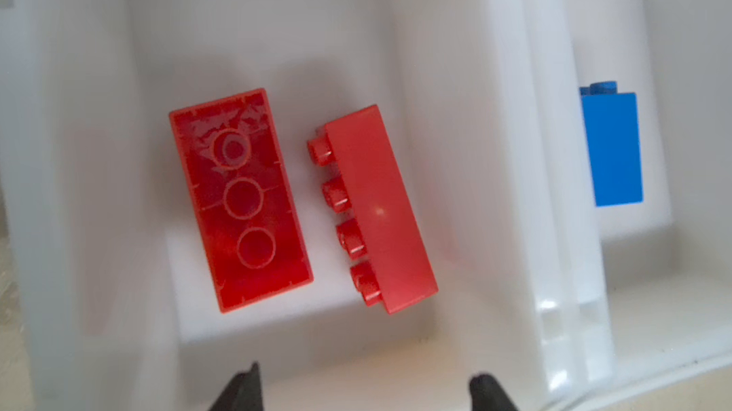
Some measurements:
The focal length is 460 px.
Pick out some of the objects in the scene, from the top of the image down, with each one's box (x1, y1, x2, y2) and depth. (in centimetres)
1. blue toy brick: [581, 82, 643, 207], 16.6 cm
2. red toy brick: [170, 89, 312, 313], 15.1 cm
3. red toy brick: [308, 105, 438, 314], 15.1 cm

